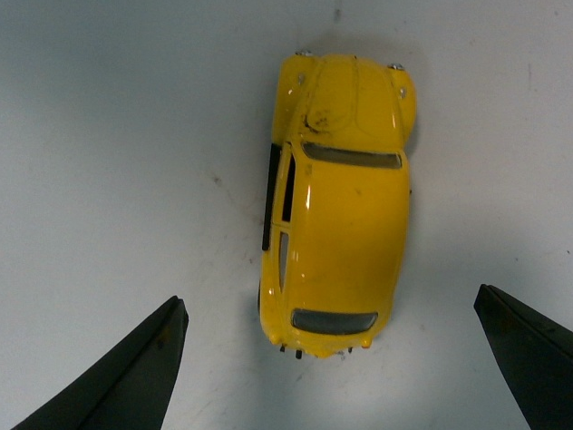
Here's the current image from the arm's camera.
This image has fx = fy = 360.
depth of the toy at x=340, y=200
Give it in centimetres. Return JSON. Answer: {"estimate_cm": 9.8}
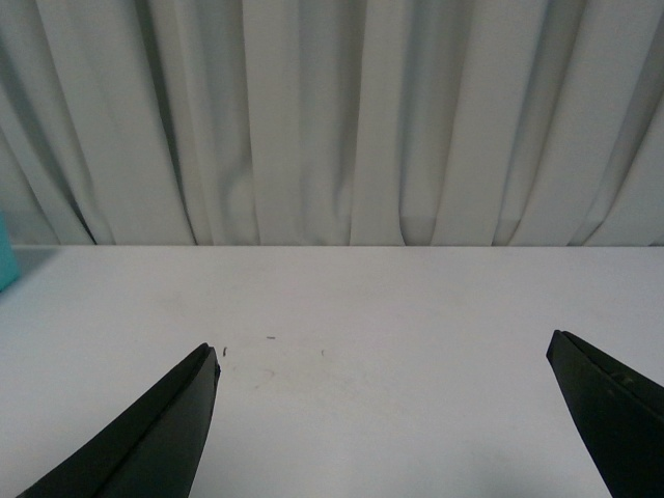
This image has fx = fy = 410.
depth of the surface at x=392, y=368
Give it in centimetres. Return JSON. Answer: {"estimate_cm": 44.2}
